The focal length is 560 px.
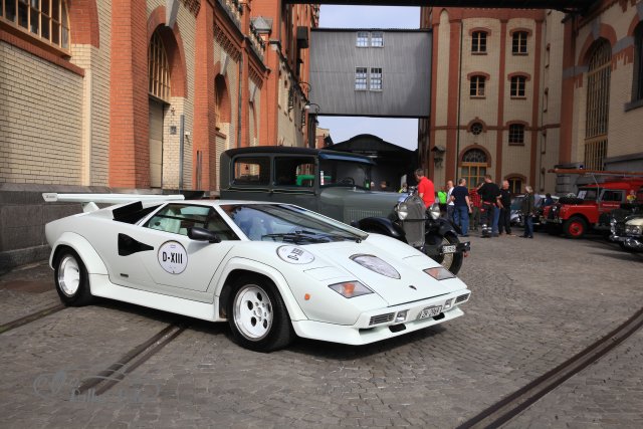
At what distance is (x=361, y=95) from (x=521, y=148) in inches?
451

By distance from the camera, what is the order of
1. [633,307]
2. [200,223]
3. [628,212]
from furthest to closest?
[628,212] → [633,307] → [200,223]

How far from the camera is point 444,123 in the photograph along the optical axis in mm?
37094

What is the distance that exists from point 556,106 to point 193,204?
1314 inches

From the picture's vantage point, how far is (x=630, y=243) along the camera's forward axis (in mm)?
11555

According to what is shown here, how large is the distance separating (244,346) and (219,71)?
49.0 ft

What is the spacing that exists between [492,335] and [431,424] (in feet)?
7.42

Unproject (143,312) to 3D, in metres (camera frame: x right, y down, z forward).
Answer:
(-1.83, 1.01, 5.73)

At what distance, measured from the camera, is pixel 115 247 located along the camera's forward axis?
18.3 feet

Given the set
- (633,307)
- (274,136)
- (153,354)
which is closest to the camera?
(153,354)

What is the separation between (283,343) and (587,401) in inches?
84.4

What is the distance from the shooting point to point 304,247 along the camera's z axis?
15.3 feet

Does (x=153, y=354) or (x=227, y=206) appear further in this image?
(x=227, y=206)

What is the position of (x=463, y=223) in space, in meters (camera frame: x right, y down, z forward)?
(4.10, 0.26, 16.06)

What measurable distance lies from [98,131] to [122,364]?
7462 millimetres

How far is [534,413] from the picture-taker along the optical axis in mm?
3352

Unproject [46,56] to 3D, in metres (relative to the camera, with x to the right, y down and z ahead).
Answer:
(-4.43, -2.54, 8.98)

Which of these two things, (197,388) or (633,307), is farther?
(633,307)

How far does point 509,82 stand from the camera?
121 ft

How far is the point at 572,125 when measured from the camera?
26609mm

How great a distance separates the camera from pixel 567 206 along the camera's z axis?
17.8 m

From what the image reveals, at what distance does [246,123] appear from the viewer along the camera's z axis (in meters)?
22.2

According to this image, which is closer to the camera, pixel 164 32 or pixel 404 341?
pixel 404 341
